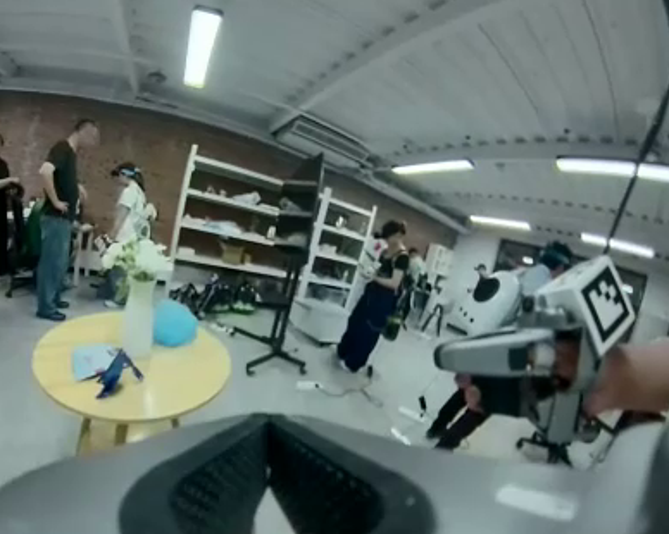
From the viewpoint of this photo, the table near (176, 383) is 0.544 m away.
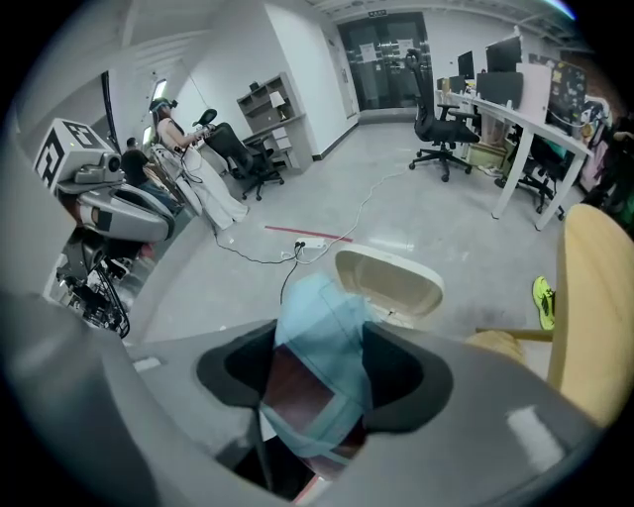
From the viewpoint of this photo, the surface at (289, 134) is 1.491 m away.
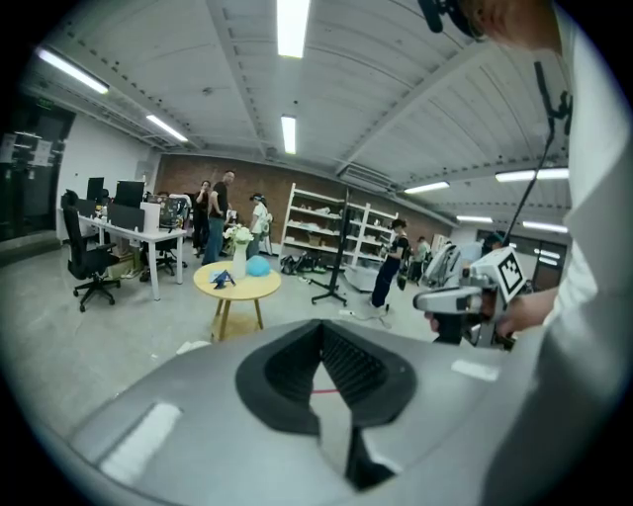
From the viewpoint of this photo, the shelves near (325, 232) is 3.701 m away.
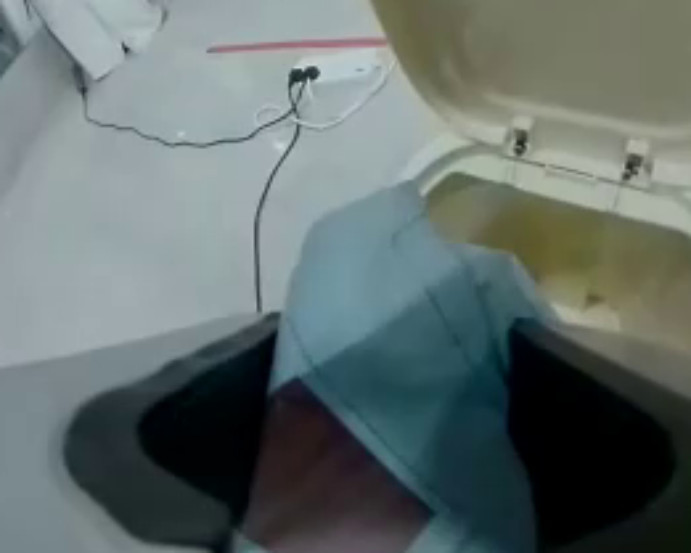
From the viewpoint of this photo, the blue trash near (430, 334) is 0.086 m away.
